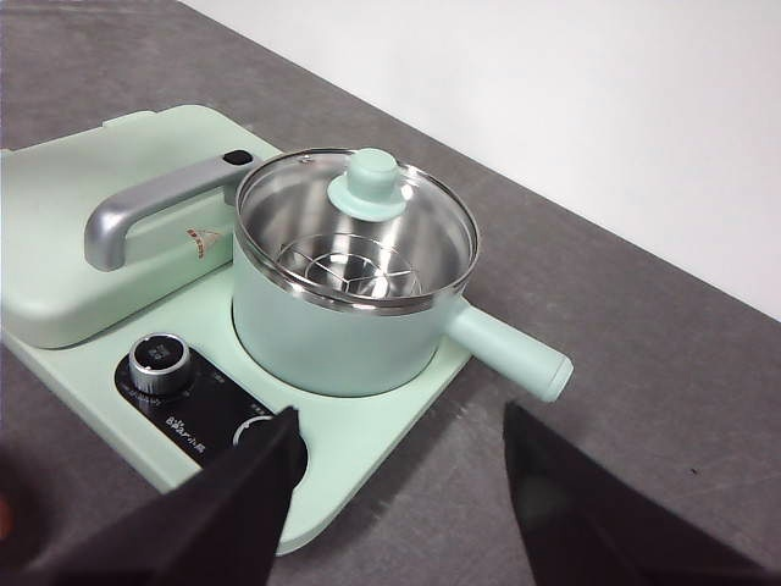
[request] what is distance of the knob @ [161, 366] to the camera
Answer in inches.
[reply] 12.7 in, roughly.
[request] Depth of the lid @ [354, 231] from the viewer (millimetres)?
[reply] Around 413 mm.
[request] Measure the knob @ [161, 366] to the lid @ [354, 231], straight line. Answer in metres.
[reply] Roughly 0.164 m.
